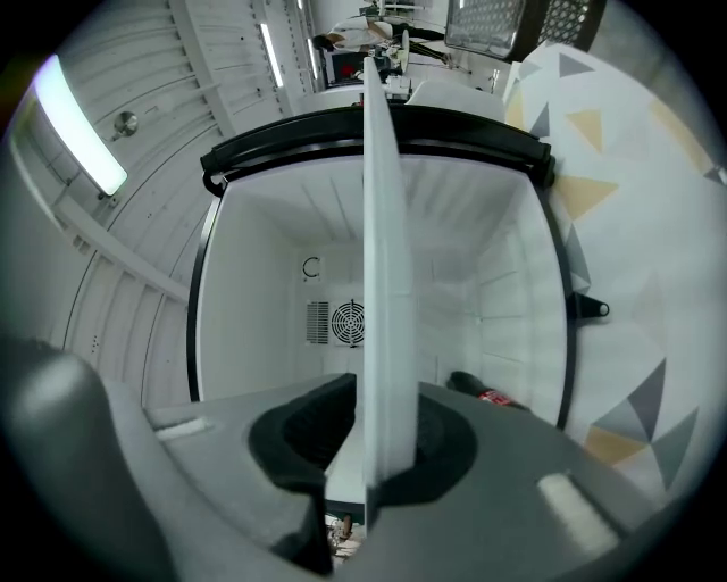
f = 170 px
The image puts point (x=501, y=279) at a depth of 23.0 cm.
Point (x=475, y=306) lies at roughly 30.0 cm from the camera.
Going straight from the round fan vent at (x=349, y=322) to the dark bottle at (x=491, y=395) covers 27.6 cm.
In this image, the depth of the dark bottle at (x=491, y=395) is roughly 18.2 cm.
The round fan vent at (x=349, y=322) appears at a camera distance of 34.8 cm.
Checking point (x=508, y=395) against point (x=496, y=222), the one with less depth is point (x=508, y=395).
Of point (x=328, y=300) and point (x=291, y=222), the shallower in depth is point (x=291, y=222).
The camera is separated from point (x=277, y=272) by 31.1 cm.
